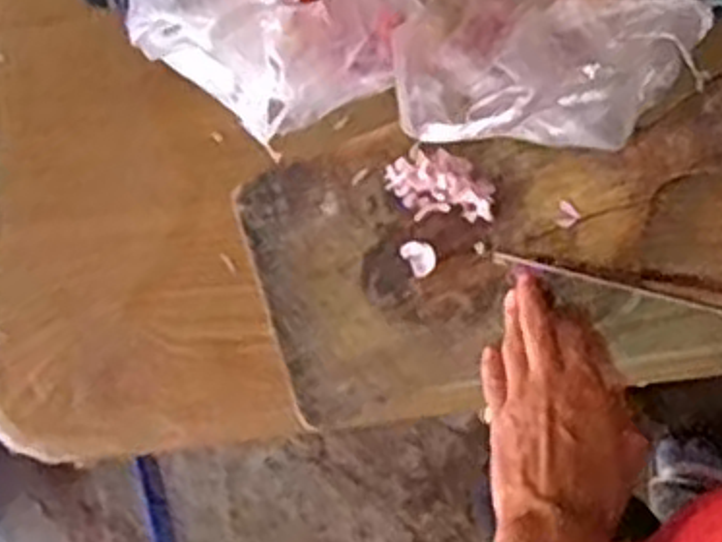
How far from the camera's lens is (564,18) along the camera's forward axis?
62.0 centimetres

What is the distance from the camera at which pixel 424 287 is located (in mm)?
701

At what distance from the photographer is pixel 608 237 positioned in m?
0.685

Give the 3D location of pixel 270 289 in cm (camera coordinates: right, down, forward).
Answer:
(-5.6, 1.0, 72.4)

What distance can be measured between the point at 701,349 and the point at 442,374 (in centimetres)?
16.5

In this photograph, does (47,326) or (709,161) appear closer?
(709,161)

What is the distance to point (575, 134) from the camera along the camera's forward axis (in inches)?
24.98

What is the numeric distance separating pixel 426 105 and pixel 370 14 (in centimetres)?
11.1

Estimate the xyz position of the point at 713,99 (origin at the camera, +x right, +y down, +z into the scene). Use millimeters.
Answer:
(227, -110, 678)

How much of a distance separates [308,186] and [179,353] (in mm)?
135

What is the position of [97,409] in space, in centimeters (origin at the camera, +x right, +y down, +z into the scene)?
(-16.4, 8.5, 74.9)

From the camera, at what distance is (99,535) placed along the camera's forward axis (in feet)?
4.888

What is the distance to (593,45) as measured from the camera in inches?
24.00

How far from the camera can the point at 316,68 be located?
70.5 cm

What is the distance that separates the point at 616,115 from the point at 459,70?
125 mm

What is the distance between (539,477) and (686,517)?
0.257 feet

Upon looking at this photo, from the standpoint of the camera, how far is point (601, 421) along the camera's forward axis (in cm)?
58.9

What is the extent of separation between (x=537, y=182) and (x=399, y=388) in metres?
0.155

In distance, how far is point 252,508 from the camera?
4.751ft
